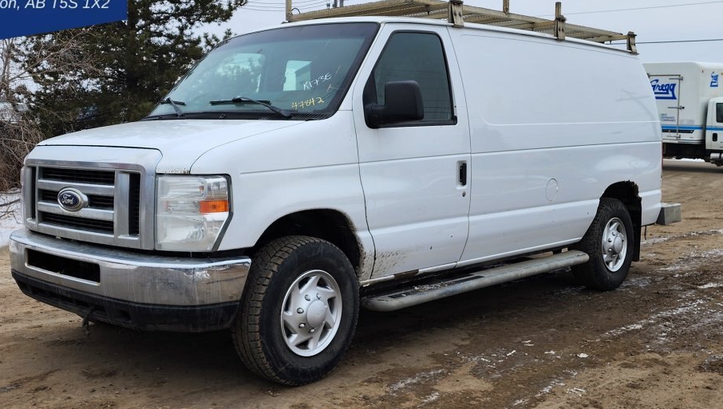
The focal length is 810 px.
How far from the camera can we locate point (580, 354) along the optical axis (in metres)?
5.67

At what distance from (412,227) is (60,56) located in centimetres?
1214

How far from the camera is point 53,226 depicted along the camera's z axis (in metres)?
4.90

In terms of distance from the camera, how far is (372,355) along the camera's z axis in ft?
18.2

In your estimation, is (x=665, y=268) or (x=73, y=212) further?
(x=665, y=268)

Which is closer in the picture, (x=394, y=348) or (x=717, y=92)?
(x=394, y=348)

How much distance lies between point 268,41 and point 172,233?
2.05 m

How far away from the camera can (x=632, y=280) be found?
845 centimetres

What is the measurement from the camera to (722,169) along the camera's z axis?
27681 millimetres

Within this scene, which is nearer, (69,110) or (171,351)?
(171,351)

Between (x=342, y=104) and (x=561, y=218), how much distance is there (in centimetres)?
270

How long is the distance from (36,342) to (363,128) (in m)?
2.88

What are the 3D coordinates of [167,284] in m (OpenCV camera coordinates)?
(-1.04, 0.43, 4.26)

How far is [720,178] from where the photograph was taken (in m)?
23.7

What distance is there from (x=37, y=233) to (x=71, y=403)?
1243mm

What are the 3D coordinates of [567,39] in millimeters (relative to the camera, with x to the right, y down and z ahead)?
(1815, -1456, 7256)

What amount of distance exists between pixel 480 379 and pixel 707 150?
2357cm

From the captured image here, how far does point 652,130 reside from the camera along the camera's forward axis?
27.0 ft

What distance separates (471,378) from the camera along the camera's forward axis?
5.08m

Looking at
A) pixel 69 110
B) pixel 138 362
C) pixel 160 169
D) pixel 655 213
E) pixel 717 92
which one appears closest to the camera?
pixel 160 169

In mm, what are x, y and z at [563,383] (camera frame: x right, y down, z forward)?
(1234, 1098, 4998)

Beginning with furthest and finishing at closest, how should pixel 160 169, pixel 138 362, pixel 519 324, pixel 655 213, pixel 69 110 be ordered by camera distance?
pixel 69 110 > pixel 655 213 > pixel 519 324 > pixel 138 362 > pixel 160 169

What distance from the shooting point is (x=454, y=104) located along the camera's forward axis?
5800 mm
